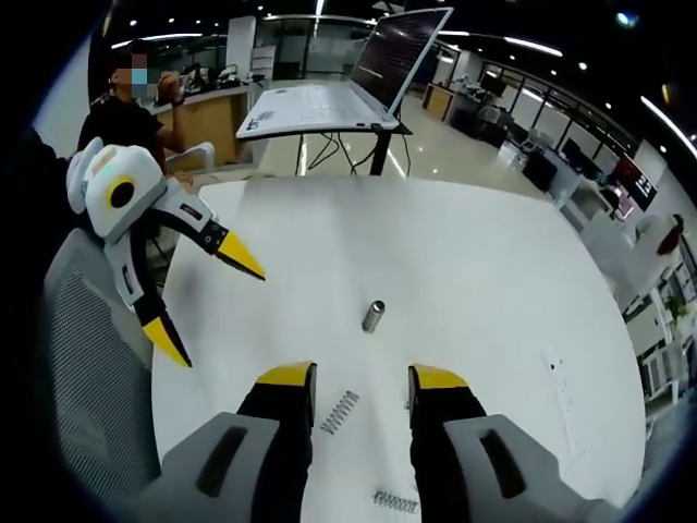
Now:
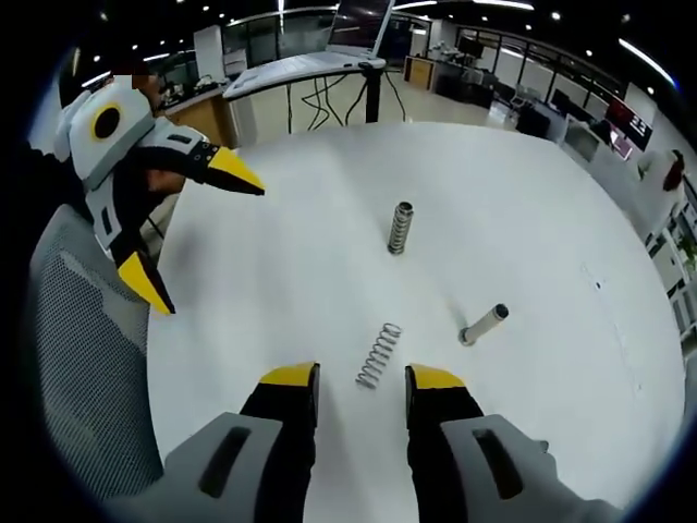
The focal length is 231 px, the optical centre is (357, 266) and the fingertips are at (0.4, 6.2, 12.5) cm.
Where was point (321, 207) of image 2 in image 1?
[313, 271]
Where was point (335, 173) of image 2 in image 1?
[331, 231]
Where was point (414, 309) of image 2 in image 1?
[373, 382]
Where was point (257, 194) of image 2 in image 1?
[259, 278]
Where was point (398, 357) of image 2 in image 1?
[354, 415]
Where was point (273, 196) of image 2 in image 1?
[272, 252]
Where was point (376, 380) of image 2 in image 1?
[335, 429]
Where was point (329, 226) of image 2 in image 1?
[317, 293]
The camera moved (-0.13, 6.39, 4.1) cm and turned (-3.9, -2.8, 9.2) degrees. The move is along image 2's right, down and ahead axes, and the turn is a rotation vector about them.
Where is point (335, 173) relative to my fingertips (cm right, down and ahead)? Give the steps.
In image 1: (331, 231)
Lens distortion: too large to triangulate
Depth: about 30.6 cm
Right of the camera: about -3.1 cm
Down from the camera: about -13.0 cm
Offset = (right, down, depth) - fingertips = (-3.1, -13.0, 30.6) - (0.4, 6.2, 12.5) = (-3.5, -19.2, 18.1) cm
Between the fingers? no
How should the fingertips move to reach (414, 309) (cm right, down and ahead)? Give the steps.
In image 1: (373, 382)
Lens distortion: too large to triangulate
Depth: about 19.2 cm
Right of the camera: about 4.9 cm
Down from the camera: about 3.8 cm
Offset = (right, down, depth) - fingertips = (4.9, 3.8, 19.2) - (0.4, 6.2, 12.5) = (4.5, -2.4, 6.7) cm
Between the fingers? no
